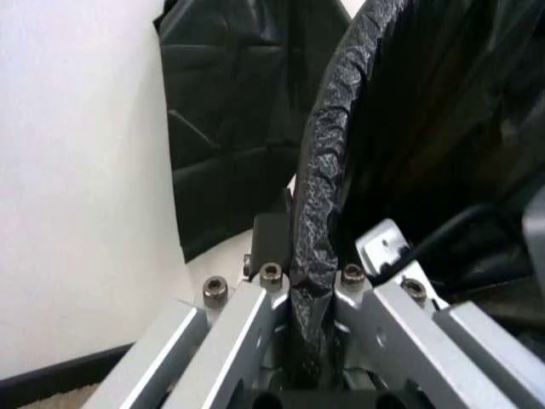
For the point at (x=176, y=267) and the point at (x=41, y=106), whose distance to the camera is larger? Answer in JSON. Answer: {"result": "point at (x=176, y=267)"}
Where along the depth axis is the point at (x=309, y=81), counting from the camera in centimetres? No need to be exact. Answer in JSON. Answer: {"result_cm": 43}
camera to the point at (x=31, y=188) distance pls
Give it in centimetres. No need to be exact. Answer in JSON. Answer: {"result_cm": 37}
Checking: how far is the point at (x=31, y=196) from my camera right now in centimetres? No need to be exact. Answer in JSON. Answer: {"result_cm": 38}
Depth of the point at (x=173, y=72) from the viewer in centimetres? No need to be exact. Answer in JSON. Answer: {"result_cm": 35}
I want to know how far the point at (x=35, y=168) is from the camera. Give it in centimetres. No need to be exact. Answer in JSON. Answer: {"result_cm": 37}
